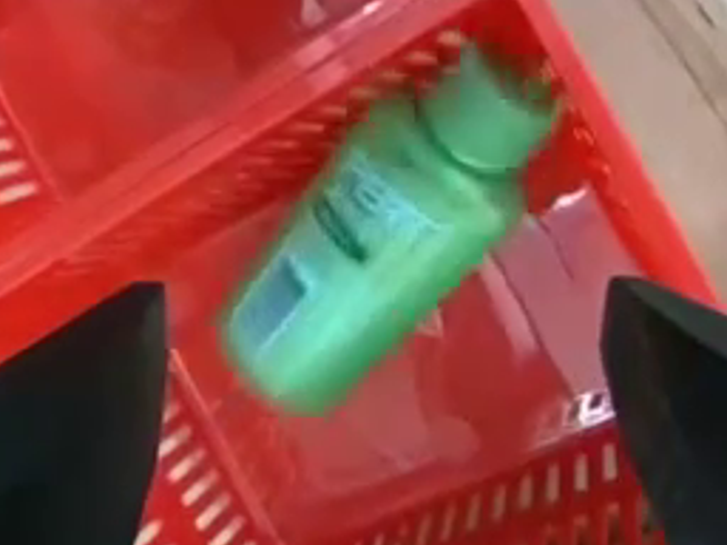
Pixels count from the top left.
Hey, how wide's the bright green bottle at [379, 248] in inches? Just the number.
Answer:
1.5
Depth reading at the bright green bottle at [379, 248] in inches? Just the number.
Answer:
7.5
